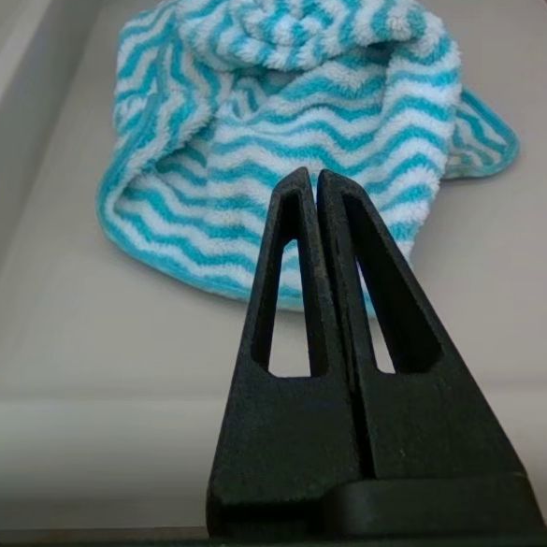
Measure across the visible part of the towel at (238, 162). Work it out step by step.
Actual size ≈ 19.1 cm
Edge pixels: (129, 254), (423, 8)
Size in pixels = √((423 − 129)² + (254 − 8)²) = 383 px
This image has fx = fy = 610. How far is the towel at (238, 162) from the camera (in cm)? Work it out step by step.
Distance = focal length × actual size ÷ size in pixels = 610 × 19.1 ÷ 383 = 30.4 cm
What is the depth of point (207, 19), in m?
0.334
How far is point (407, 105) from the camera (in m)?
0.303
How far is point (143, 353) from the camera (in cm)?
27.3
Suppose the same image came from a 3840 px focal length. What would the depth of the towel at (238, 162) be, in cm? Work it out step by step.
Distance = focal length × actual size ÷ size in pixels = 3840 × 19.1 ÷ 383 = 191.5 cm
